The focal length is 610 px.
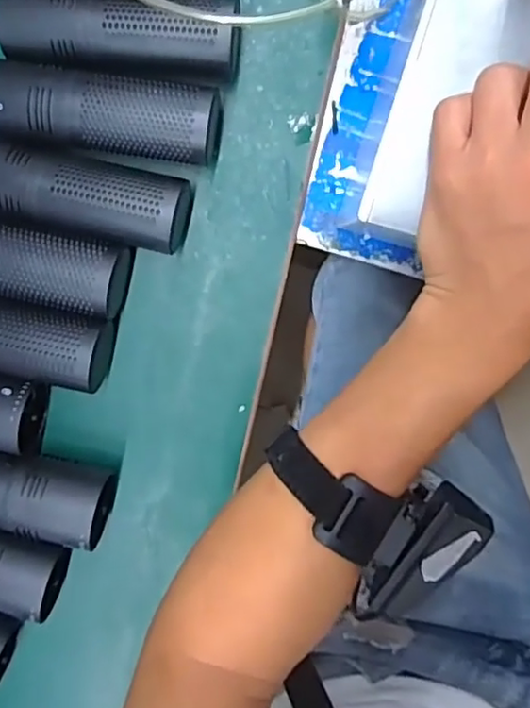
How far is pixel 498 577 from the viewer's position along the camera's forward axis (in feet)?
1.54

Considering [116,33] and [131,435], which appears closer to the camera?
[116,33]

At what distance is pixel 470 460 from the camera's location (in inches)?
19.90

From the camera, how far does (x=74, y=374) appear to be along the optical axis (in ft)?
1.35

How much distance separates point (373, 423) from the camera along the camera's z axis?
0.29 metres

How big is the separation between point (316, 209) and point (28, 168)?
8.28 inches

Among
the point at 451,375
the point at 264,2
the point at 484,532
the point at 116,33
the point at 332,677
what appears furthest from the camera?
the point at 332,677

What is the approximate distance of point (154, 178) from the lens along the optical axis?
15.48 inches

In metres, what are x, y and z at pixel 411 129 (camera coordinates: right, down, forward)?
(0.073, -0.115, 0.298)

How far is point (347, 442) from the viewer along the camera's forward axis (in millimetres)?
299

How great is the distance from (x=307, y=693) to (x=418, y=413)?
0.819ft

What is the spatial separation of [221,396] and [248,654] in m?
0.19

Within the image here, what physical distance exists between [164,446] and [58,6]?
328mm

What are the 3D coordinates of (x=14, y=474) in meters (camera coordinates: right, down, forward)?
(-0.180, 0.082, 0.434)

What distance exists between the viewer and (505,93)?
9.92 inches

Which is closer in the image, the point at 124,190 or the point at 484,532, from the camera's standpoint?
the point at 484,532

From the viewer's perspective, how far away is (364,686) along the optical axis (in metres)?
0.45

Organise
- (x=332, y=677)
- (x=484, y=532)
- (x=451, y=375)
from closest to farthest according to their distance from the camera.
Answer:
(x=451, y=375) < (x=484, y=532) < (x=332, y=677)

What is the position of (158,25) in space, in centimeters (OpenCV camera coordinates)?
(-7.0, -21.7, 36.4)

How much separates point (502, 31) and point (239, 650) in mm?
320

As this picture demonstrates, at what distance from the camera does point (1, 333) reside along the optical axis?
1.350 feet

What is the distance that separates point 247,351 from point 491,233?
0.751ft
